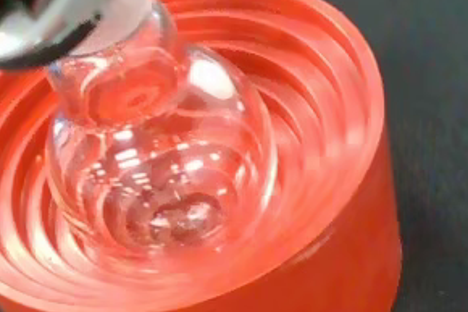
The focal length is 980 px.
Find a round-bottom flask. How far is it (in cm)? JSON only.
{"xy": [162, 141], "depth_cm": 20.1}
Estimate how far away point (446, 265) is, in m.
0.227
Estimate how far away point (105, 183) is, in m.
0.205
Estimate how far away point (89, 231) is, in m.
0.211
